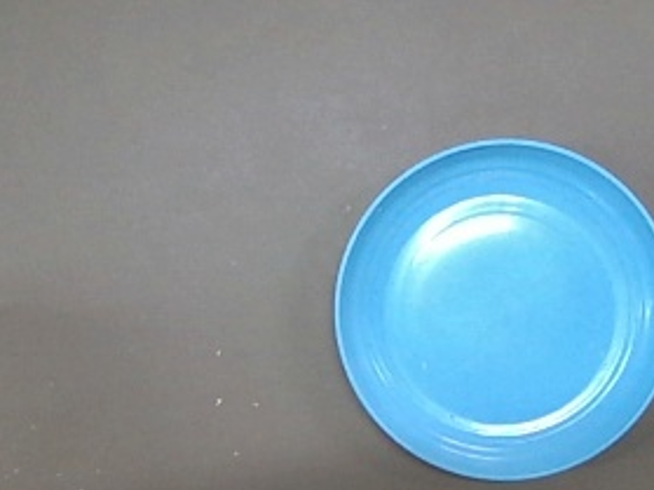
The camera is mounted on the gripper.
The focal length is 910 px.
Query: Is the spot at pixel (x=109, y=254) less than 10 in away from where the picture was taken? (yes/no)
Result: no
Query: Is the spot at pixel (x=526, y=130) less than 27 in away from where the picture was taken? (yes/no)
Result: yes
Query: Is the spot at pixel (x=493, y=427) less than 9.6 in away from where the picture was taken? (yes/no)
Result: no
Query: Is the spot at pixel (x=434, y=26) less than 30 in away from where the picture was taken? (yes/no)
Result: yes
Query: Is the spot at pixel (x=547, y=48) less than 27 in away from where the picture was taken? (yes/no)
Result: yes
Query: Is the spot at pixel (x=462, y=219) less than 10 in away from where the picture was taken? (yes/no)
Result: no
